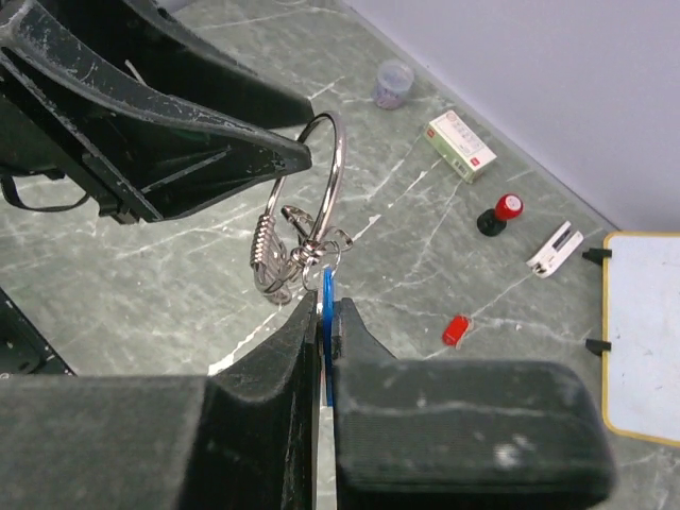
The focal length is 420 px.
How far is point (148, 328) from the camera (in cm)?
51.7
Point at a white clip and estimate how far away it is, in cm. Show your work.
Location: (560, 244)
Endpoints: (534, 273), (570, 235)
Apparent size = √((570 − 534)² + (273 − 235)²) = 52 px
Physical size ≈ 8.3 cm
Depth = focal length × physical size ÷ apparent size = 420 × 8.3 ÷ 52 = 67.0 cm
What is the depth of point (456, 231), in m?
0.645
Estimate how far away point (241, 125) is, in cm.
18.6
